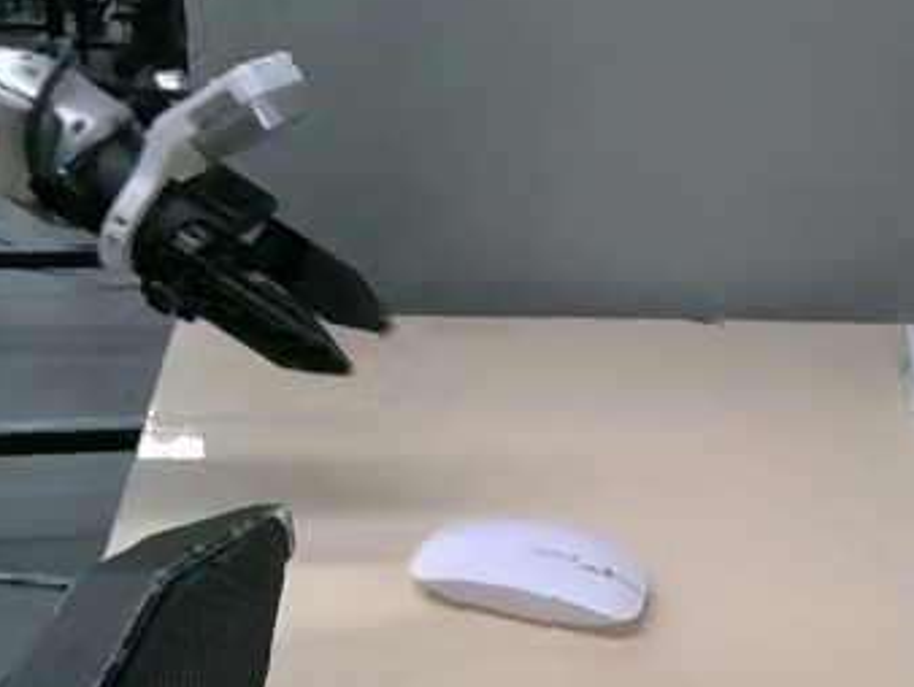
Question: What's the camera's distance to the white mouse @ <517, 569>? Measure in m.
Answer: It's about 0.477 metres away.

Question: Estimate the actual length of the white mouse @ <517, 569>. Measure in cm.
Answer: Probably 10.5 centimetres.

